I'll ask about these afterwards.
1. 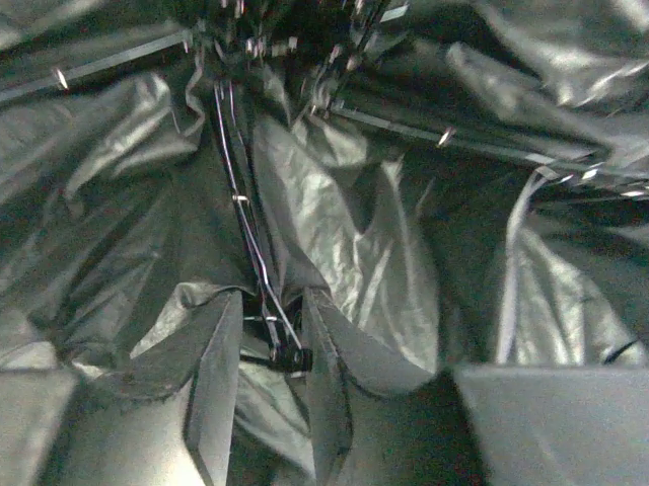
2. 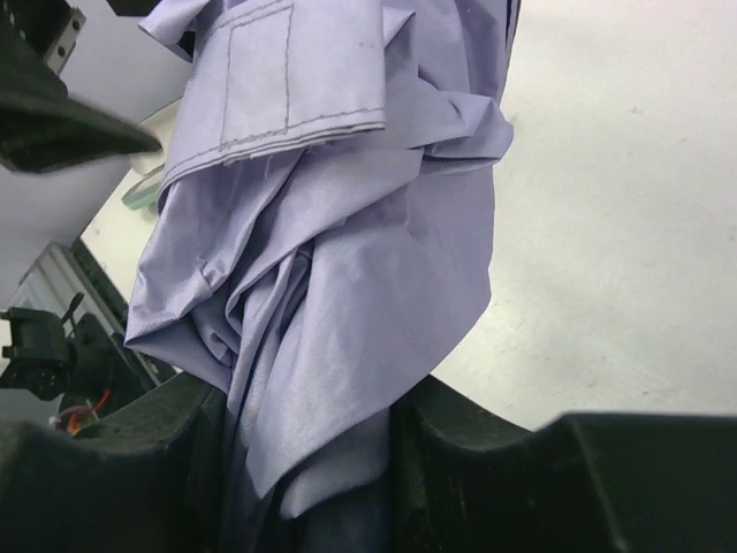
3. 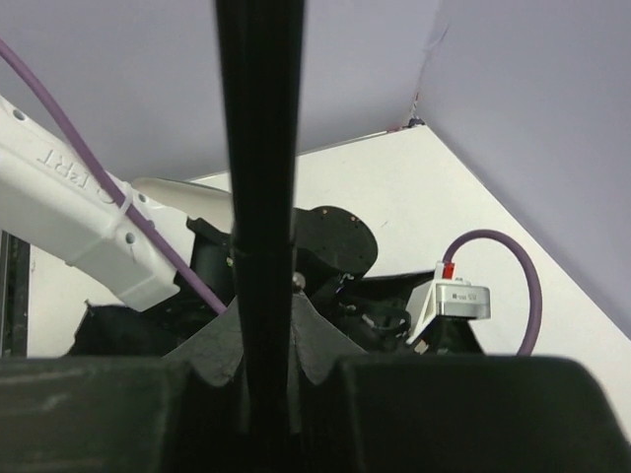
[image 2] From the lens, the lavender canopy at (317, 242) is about 8.2 cm away.
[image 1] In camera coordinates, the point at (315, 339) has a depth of 10.4 cm.
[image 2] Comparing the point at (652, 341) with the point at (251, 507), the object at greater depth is the point at (652, 341).
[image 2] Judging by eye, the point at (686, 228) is 42.0 cm from the camera.
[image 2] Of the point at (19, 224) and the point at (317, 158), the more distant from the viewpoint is the point at (19, 224).
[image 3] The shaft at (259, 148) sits 5.4 cm from the camera.
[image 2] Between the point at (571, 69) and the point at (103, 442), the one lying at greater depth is the point at (571, 69).
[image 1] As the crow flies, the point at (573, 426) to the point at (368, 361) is 5.4 cm.
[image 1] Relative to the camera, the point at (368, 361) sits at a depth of 8.5 cm.
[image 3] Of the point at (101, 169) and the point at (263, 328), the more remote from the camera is the point at (101, 169).
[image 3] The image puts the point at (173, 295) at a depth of 28.1 cm.
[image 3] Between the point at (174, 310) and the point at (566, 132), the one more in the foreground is the point at (174, 310).
